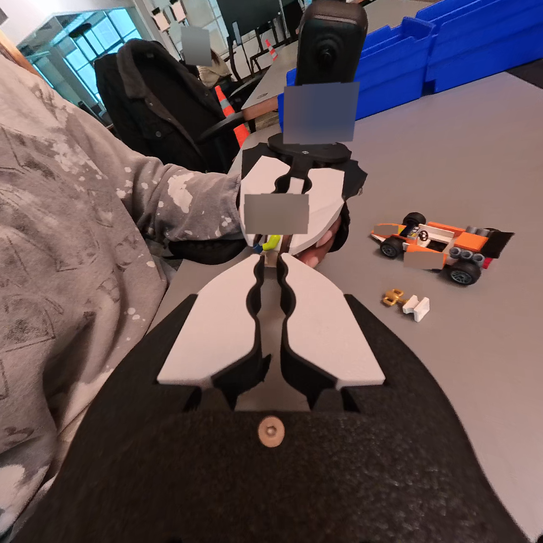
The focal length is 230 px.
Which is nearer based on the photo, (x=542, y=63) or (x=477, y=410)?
(x=477, y=410)

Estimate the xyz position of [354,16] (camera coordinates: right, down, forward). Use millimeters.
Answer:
(52, -161, 144)

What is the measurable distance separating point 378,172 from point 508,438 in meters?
0.33

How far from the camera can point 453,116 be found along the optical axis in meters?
0.37

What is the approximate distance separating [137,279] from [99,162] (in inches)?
6.55

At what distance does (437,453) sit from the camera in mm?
49

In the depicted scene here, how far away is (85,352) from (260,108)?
0.73 metres

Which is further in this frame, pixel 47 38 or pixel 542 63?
pixel 47 38

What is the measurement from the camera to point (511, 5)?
341mm

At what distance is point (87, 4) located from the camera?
4128 millimetres

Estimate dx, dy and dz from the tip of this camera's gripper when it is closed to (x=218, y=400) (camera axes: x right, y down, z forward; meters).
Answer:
(-0.014, 0.041, -0.086)

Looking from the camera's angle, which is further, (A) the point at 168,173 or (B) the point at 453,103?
(B) the point at 453,103

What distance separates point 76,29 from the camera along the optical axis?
439.2cm

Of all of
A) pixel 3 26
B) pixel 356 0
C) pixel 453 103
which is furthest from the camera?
pixel 3 26

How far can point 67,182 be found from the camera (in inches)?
10.09

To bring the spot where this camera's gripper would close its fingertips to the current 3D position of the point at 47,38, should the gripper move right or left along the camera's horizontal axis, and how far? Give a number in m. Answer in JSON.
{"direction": "left", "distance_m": 3.918}

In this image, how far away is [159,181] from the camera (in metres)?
0.36

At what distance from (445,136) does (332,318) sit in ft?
1.38

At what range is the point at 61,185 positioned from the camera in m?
0.25

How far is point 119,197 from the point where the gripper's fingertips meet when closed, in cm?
29.9

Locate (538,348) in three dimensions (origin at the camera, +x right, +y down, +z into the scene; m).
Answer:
(0.182, 0.052, 0.156)

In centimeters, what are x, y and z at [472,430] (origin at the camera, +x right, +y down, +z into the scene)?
(12.5, 9.9, 14.2)

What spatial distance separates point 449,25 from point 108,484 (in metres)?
0.63

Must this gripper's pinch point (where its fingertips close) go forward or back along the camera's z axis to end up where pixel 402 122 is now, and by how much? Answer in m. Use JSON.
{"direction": "forward", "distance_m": 0.274}

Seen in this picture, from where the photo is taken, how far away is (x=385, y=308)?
21.1 cm

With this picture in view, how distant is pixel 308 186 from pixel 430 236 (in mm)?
153

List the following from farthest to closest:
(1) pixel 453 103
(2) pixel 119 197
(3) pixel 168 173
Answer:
(1) pixel 453 103, (3) pixel 168 173, (2) pixel 119 197
